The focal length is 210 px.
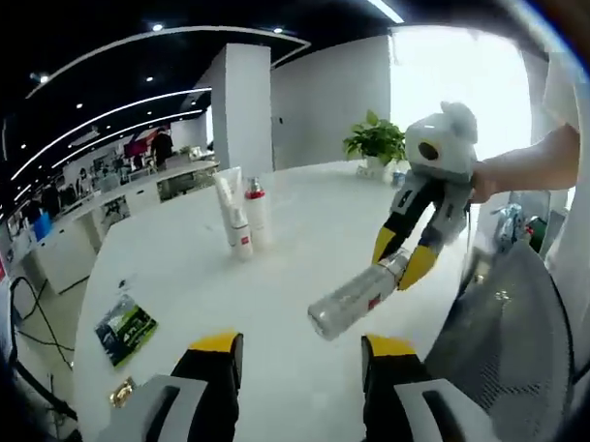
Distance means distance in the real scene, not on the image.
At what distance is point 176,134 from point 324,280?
595.6 cm

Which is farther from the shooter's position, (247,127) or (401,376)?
(247,127)

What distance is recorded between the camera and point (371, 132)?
966 millimetres

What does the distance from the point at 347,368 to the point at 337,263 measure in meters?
0.223

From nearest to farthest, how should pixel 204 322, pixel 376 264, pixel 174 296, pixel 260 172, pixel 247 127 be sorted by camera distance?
pixel 376 264
pixel 204 322
pixel 174 296
pixel 247 127
pixel 260 172

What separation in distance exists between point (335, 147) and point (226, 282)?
9.248 ft

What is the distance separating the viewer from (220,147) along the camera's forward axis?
265.6 centimetres

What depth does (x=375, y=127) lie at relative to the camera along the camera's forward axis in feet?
3.240

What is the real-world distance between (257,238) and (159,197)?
208.8cm

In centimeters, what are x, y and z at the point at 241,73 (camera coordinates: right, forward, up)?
(-73.4, 218.6, 202.0)

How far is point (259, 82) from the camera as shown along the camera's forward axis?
238.2 cm

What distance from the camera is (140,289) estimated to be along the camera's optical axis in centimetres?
33.4

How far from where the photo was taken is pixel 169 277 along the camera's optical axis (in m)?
0.376

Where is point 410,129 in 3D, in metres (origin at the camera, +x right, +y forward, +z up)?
(0.115, 0.171, 0.098)

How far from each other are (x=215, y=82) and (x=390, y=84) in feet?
7.754

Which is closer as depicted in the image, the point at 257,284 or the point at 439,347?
the point at 439,347

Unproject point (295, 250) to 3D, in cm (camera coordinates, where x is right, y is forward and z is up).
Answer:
(0.0, 44.6, -6.6)

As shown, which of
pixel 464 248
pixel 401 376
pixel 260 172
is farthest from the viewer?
pixel 260 172

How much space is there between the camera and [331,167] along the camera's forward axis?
54.15 inches

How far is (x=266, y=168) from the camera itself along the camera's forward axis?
2.979 metres

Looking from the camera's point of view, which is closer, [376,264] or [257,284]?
[376,264]

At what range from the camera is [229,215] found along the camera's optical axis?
1.271ft

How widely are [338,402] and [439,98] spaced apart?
266.4 cm
